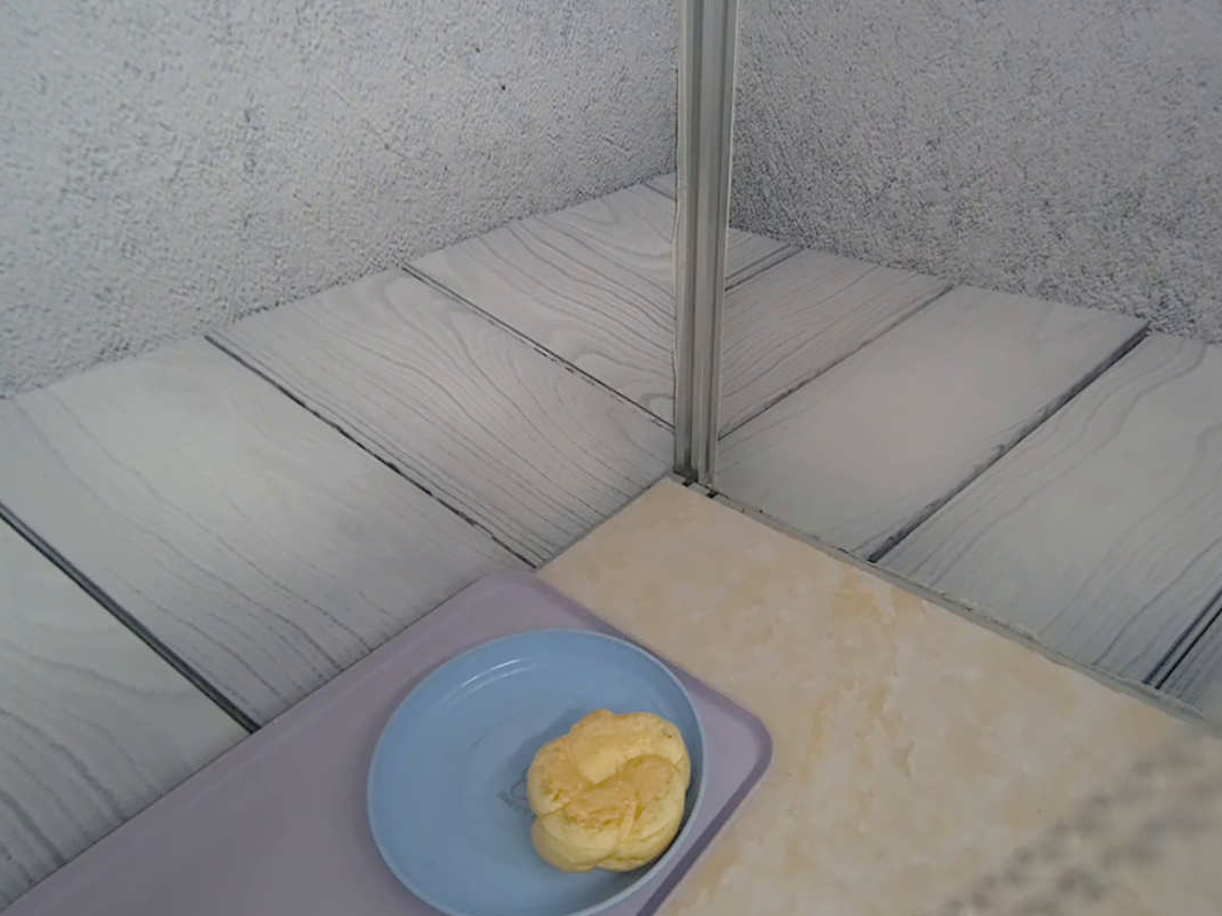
**width of the yellow pastry more than 18 cm?
A) Yes B) No**
B

**Camera directions only: what left/right, up/down and forward/back move takes the blue plate seen at (510, 691) to the yellow pastry seen at (609, 777)?
A) right by 7 cm, up by 3 cm and back by 8 cm B) right by 7 cm, down by 3 cm and back by 8 cm C) left by 7 cm, down by 3 cm and back by 8 cm D) left by 7 cm, up by 3 cm and back by 8 cm**
B

